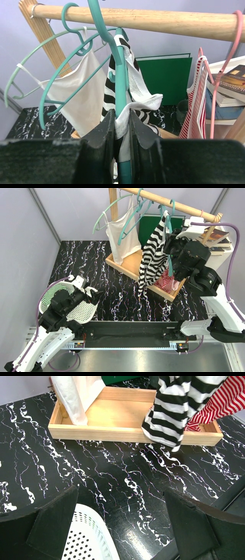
> Figure out whether the red-and-white garment @ (193, 103) or the green board @ (168, 76) is nearer the camera.
red-and-white garment
> Need the closer of the wooden rail @ (153, 21) and the surface at (94, 101) to the camera.
wooden rail @ (153, 21)
> Hey, which is nearer the camera, the surface at (140, 26) or the surface at (220, 43)?
surface at (140, 26)
> Along the viewing direction, how far away is the surface at (156, 83) (inches)? Digits only.
27.4
> Judging from the image, how far is the red-and-white garment @ (193, 103) from the surface at (140, 26) (inches)? Digits only.
9.5
> Give the depth of the surface at (150, 60) relative to the camera. Use inches. Digits only.
24.3
> Depth reading at the surface at (170, 77) (inches)? Digits only.
26.1
> how far away is the surface at (161, 59) from the camera in this shot
Use inches. Digits only.
23.9
